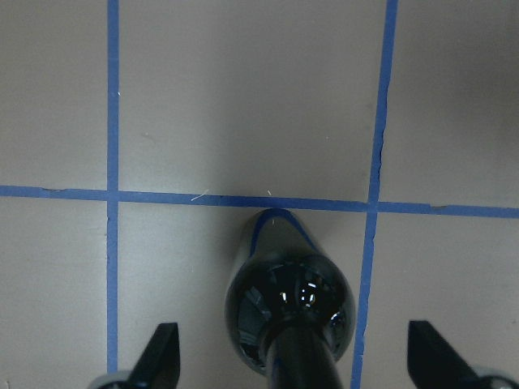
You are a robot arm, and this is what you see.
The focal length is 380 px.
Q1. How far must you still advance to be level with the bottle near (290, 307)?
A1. Around 20 mm.

